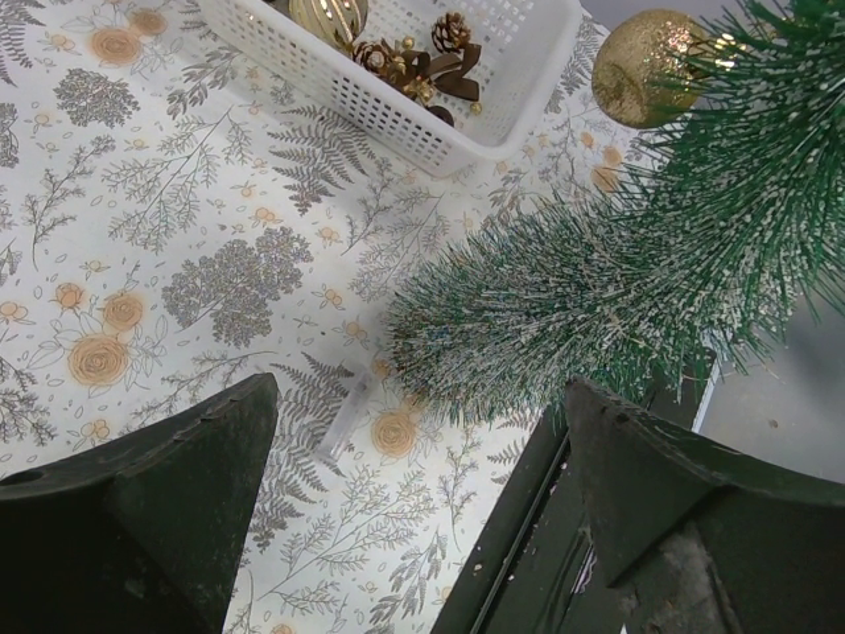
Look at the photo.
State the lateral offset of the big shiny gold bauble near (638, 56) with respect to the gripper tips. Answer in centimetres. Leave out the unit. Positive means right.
+7.1
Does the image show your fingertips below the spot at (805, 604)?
no
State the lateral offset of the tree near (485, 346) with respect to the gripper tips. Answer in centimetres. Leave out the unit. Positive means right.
+3.6
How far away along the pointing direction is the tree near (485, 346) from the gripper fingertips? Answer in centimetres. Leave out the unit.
9.9
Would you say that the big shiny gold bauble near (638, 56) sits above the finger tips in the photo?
yes
